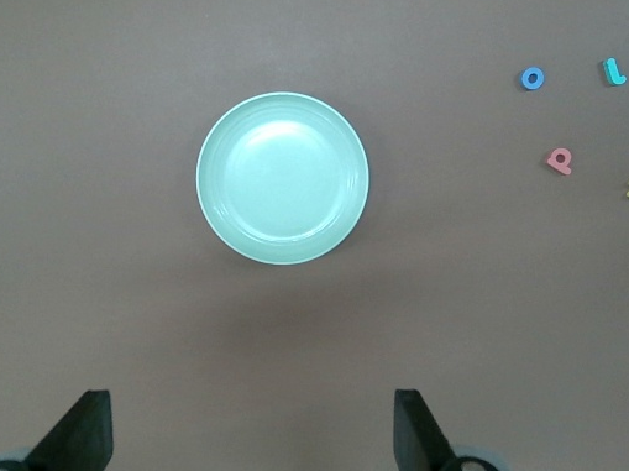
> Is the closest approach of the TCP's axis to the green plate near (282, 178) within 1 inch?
no
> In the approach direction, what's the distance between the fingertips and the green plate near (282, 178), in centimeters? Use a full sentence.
Along where the gripper points, the separation between its tips and the green plate near (282, 178) is 41.4 centimeters.
